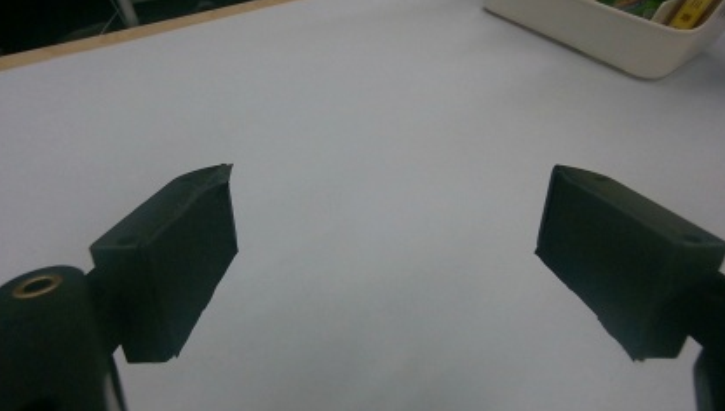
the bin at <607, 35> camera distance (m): 0.350
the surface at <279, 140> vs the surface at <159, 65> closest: surface at <279, 140>
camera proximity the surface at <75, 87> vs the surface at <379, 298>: surface at <379, 298>
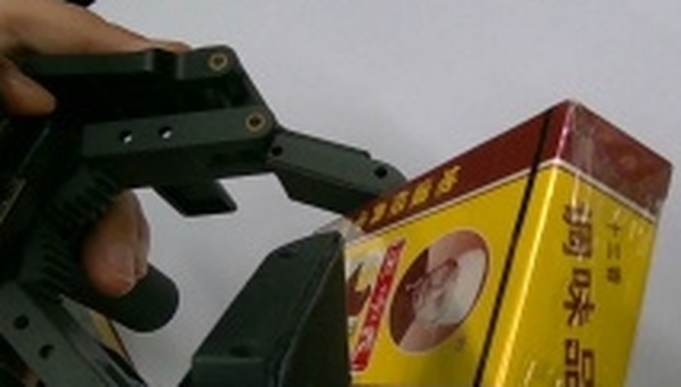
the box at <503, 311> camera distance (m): 0.098
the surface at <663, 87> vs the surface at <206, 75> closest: surface at <206, 75>
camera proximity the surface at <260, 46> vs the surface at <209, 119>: surface at <209, 119>
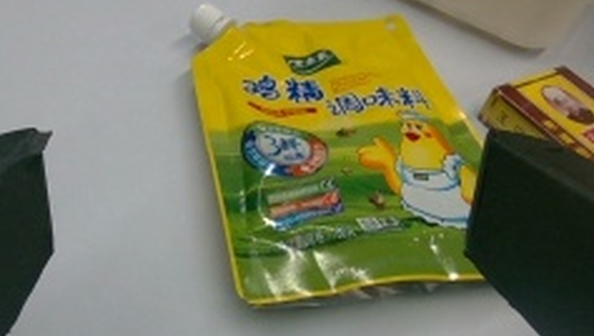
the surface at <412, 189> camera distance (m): 0.259
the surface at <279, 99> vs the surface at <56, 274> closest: surface at <56, 274>
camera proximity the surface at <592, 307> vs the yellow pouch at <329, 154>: surface at <592, 307>
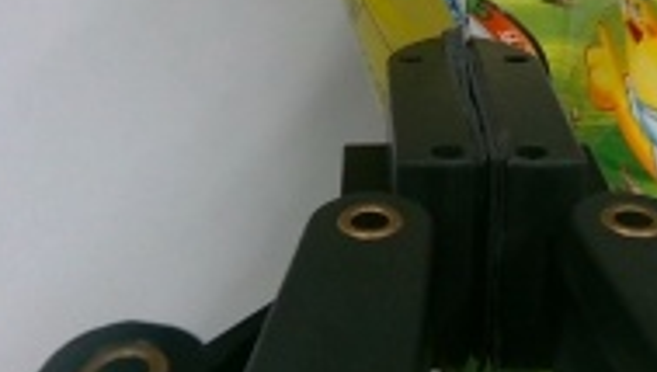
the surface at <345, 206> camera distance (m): 0.081
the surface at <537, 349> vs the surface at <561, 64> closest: surface at <537, 349>
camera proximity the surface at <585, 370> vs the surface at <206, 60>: surface at <585, 370>
